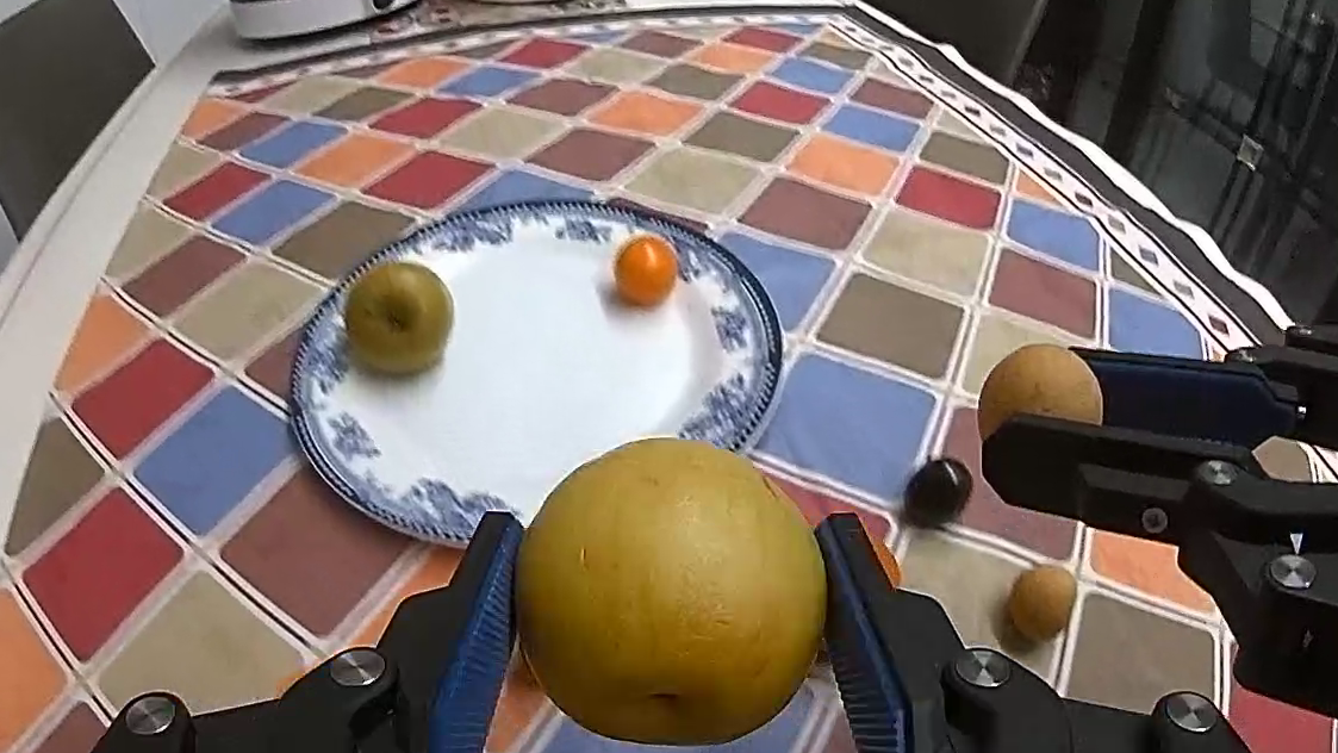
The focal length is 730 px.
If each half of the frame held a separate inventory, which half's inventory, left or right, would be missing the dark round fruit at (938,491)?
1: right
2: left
2: left
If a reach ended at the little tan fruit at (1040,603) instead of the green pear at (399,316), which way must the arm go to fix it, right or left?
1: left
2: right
1: left
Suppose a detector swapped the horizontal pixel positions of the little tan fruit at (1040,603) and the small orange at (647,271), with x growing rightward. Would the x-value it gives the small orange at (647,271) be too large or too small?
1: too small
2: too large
2: too large
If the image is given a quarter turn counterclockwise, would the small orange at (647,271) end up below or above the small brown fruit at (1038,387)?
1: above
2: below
2: below
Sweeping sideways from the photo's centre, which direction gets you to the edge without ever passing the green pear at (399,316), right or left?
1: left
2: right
2: right
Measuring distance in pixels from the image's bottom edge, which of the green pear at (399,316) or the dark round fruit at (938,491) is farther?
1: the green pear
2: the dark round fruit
1: the green pear
